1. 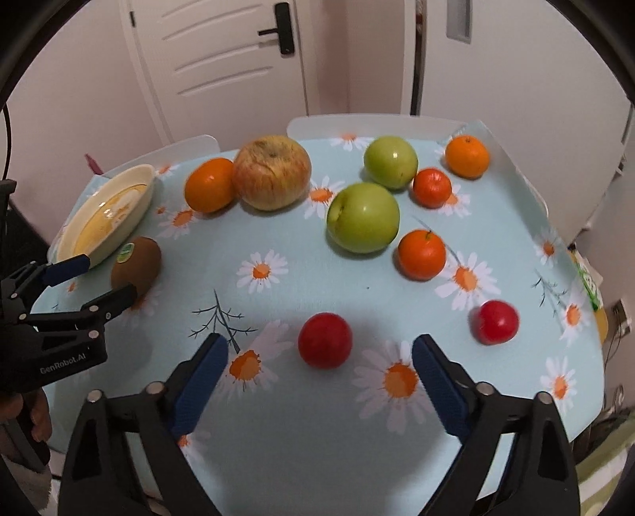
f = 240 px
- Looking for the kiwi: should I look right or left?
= left
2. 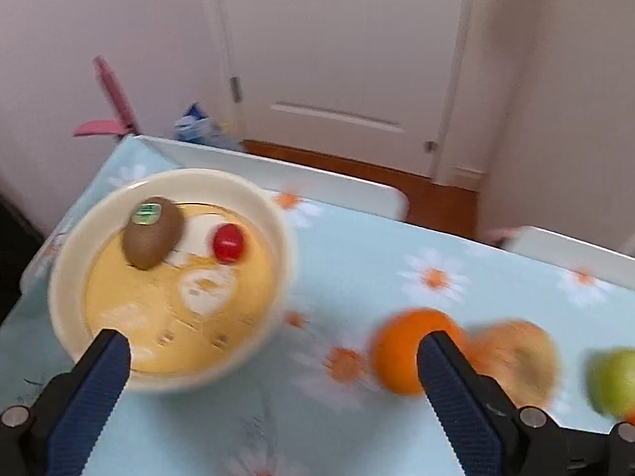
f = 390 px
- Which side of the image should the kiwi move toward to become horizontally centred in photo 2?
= right
